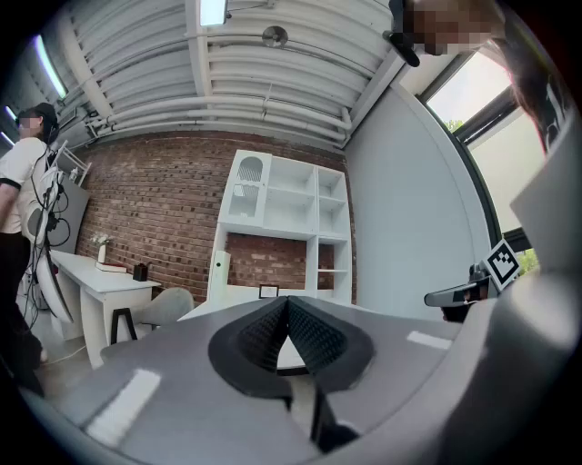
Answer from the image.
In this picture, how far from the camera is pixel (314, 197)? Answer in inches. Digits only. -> 43.7
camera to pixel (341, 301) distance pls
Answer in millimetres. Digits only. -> 947
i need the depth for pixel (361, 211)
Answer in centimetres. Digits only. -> 143.8
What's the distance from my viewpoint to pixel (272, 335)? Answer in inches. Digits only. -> 3.2
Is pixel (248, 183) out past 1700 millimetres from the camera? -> no
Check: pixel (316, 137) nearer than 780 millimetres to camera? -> no
